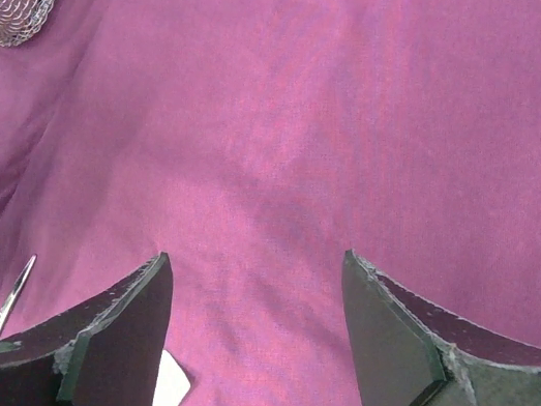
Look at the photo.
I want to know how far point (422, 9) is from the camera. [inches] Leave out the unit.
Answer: 9.7
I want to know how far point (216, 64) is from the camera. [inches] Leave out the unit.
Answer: 10.9
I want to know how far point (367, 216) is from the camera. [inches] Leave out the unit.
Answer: 9.3
